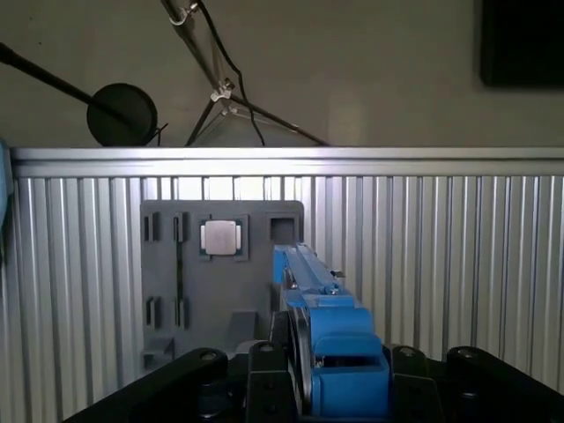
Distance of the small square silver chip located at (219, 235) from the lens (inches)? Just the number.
16.7
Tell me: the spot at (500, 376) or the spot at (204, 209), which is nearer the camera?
spot at (500, 376)
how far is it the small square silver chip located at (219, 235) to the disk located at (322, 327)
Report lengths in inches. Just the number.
13.1
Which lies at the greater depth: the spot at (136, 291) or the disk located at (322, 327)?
spot at (136, 291)
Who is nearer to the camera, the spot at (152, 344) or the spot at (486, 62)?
spot at (152, 344)
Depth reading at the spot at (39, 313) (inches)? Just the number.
17.6
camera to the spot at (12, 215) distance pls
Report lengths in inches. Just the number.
17.1
